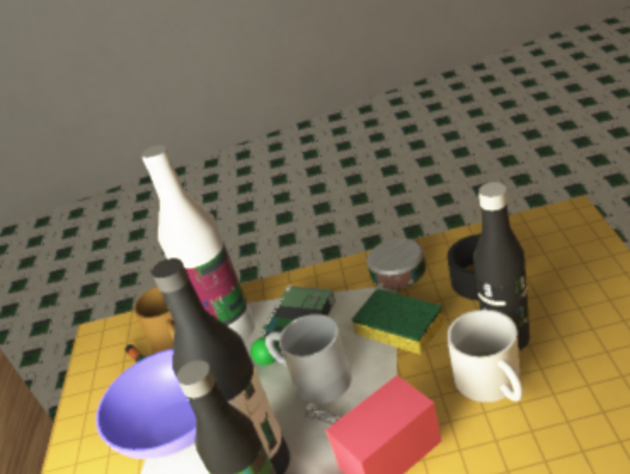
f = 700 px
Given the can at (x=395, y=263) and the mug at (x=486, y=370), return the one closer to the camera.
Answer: the mug
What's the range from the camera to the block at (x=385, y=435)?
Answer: 733 mm
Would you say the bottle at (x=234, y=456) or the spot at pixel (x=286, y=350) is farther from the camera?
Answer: the spot at pixel (x=286, y=350)
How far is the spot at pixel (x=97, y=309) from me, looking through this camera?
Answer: 2599 mm
